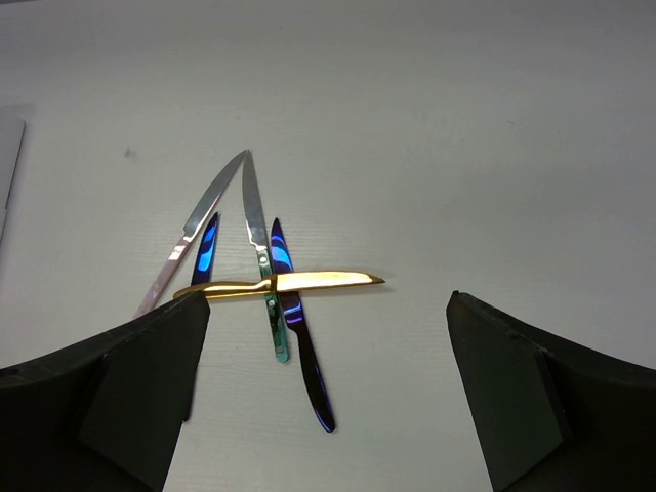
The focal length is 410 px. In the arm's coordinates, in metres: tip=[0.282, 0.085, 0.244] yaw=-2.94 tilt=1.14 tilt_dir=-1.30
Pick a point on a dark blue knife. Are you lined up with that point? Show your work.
Dark blue knife: pixel (303, 338)
Going straight down, the gripper lands at: (368, 337)
Error right in the picture ~ -0.061 m
Error up in the picture ~ -0.001 m
Picture right, in the arm's axes = (cos(yaw), sin(yaw)) = (cos(-2.94), sin(-2.94)) = (-0.980, -0.200)
Picture up, in the arm's axes = (-sin(yaw), cos(yaw)) = (0.200, -0.980)
Move = error right * picture right + error up * picture up = -0.061 * (-0.980, -0.200) + (-0.001) * (0.200, -0.980) = (0.060, 0.013) m
Target = tip + move = (0.282, 0.085) + (0.060, 0.013) = (0.342, 0.098) m
Length of the move = sqrt(0.060**2 + 0.013**2) = 0.061 m
Lined up (within 0.02 m)? 0.061 >= 0.02, so no
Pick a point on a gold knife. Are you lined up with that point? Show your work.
Gold knife: pixel (277, 283)
Going straight down, the gripper lands at: (368, 337)
Error right in the picture ~ -0.088 m
Error up in the picture ~ 0.053 m
Picture right, in the arm's axes = (cos(yaw), sin(yaw)) = (cos(-2.94), sin(-2.94)) = (-0.980, -0.200)
Picture up, in the arm's axes = (-sin(yaw), cos(yaw)) = (0.200, -0.980)
Move = error right * picture right + error up * picture up = -0.088 * (-0.980, -0.200) + 0.053 * (0.200, -0.980) = (0.097, -0.034) m
Target = tip + move = (0.282, 0.085) + (0.097, -0.034) = (0.379, 0.051) m
Length of the move = sqrt(0.097**2 + (-0.034)**2) = 0.103 m
Lined up (within 0.02 m)? 0.103 >= 0.02, so no
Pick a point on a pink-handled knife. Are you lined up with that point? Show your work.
Pink-handled knife: pixel (170, 268)
Going straight down, the gripper lands at: (368, 337)
Error right in the picture ~ -0.208 m
Error up in the picture ~ 0.074 m
Picture right, in the arm's axes = (cos(yaw), sin(yaw)) = (cos(-2.94), sin(-2.94)) = (-0.980, -0.200)
Picture up, in the arm's axes = (-sin(yaw), cos(yaw)) = (0.200, -0.980)
Move = error right * picture right + error up * picture up = -0.208 * (-0.980, -0.200) + 0.074 * (0.200, -0.980) = (0.219, -0.031) m
Target = tip + move = (0.282, 0.085) + (0.219, -0.031) = (0.501, 0.054) m
Length of the move = sqrt(0.219**2 + (-0.031)**2) = 0.221 m
Lined up (within 0.02 m)? 0.221 >= 0.02, so no
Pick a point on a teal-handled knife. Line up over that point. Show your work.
Teal-handled knife: pixel (262, 256)
Going straight down, the gripper lands at: (368, 337)
Error right in the picture ~ -0.106 m
Error up in the picture ~ 0.082 m
Picture right, in the arm's axes = (cos(yaw), sin(yaw)) = (cos(-2.94), sin(-2.94)) = (-0.980, -0.200)
Picture up, in the arm's axes = (-sin(yaw), cos(yaw)) = (0.200, -0.980)
Move = error right * picture right + error up * picture up = -0.106 * (-0.980, -0.200) + 0.082 * (0.200, -0.980) = (0.120, -0.059) m
Target = tip + move = (0.282, 0.085) + (0.120, -0.059) = (0.402, 0.026) m
Length of the move = sqrt(0.120**2 + (-0.059)**2) = 0.134 m
Lined up already (within 0.02 m)? 0.134 >= 0.02, so no
